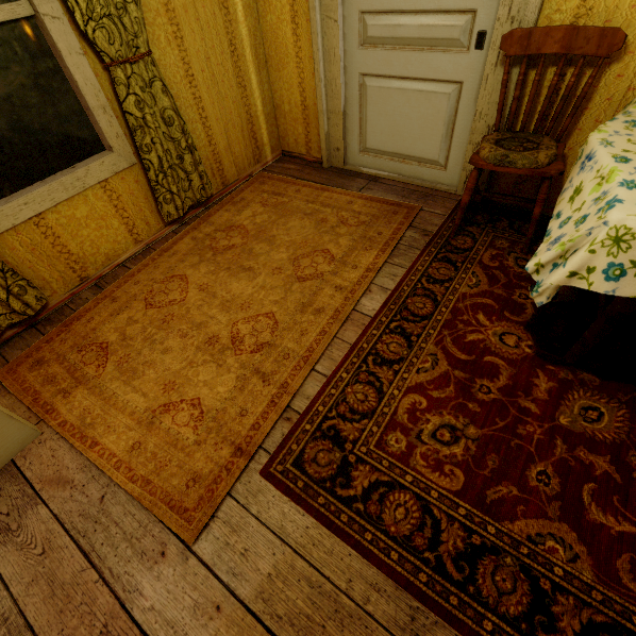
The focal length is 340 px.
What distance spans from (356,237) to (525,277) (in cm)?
114

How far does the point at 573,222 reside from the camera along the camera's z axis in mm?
1322

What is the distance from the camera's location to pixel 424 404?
1648 millimetres

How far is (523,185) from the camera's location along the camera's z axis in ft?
8.14

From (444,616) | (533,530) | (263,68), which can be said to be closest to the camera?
(444,616)

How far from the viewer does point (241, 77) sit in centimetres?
284

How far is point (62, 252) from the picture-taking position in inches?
88.4

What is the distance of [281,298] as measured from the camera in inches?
86.5

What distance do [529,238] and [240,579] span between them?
7.82ft

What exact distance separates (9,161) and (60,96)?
486 mm

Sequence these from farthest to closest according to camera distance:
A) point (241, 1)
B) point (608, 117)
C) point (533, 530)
point (241, 1), point (608, 117), point (533, 530)

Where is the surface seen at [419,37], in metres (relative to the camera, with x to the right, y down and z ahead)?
(0.69, -1.90, 2.28)

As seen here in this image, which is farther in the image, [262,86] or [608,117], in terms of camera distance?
[262,86]

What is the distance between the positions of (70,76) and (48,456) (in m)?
2.10

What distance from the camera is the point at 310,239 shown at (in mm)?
2573

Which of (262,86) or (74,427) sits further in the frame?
(262,86)

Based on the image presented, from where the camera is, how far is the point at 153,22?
2158 mm

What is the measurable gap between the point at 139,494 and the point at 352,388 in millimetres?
1067

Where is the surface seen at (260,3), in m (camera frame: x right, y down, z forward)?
(-0.46, -2.51, 2.67)

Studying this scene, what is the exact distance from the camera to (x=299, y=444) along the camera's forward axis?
158 centimetres

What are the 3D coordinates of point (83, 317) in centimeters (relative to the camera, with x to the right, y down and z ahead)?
(-155, 0, 225)

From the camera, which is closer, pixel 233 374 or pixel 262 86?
pixel 233 374

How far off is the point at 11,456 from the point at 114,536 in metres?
0.71
